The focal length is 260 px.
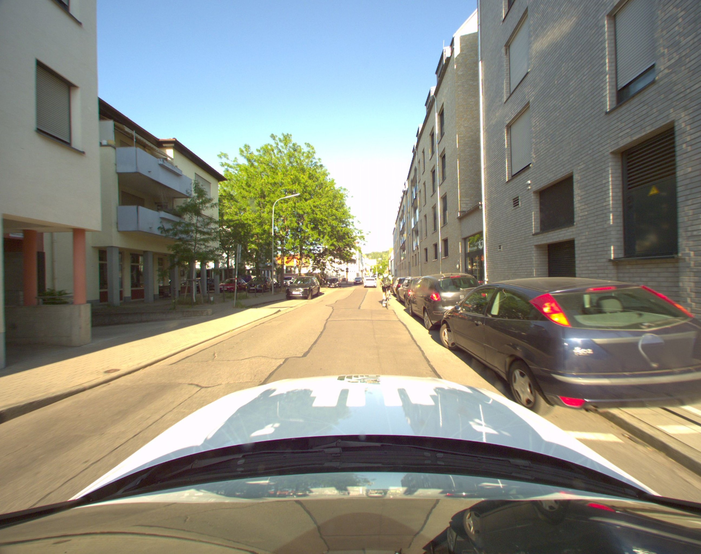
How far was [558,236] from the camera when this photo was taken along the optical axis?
7.01m

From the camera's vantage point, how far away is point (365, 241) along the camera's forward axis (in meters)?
32.5

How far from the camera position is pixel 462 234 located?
14.3m

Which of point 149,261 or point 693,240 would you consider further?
point 149,261

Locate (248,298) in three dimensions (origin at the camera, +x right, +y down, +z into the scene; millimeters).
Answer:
(-7718, 1634, 18972)

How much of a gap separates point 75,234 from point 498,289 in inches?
350

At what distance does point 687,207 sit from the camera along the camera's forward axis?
13.7ft

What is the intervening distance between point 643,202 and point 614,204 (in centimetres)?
55

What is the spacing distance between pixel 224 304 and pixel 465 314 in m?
13.9

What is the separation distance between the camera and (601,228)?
5.73 meters

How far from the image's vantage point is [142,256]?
16.4 m

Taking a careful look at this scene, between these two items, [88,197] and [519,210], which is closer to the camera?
[88,197]

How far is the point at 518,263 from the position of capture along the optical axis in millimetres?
8871

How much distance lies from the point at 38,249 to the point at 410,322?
9.96 metres

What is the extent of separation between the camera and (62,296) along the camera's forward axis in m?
6.13

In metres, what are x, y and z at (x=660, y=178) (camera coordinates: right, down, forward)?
(5.57, -1.75, 4.78)

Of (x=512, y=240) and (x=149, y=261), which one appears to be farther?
(x=149, y=261)

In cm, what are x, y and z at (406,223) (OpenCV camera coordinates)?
(762, -765, 3915)

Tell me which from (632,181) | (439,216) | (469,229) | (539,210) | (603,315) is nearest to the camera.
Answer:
(603,315)

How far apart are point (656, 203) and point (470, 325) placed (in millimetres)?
4236

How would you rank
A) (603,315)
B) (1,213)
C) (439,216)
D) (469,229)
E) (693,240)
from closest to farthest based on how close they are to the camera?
1. (603,315)
2. (693,240)
3. (1,213)
4. (469,229)
5. (439,216)

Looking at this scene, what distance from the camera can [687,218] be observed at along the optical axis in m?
4.21

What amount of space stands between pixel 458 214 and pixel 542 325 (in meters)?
13.2
